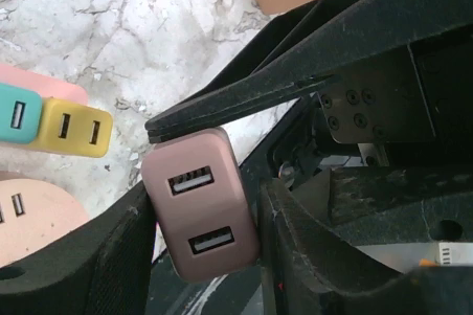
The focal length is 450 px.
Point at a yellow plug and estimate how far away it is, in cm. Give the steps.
Location: (76, 125)
Edge pixels: (40, 122), (110, 136)
Span in pixels = √((110 - 40)² + (136 - 122)²) = 71 px
Real span ≈ 3.8 cm
Distance = focal length · real span / span in pixels = 450 · 3.8 / 71 = 24.1 cm
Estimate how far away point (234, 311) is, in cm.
44.3
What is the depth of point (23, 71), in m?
0.254
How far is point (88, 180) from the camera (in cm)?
31.9
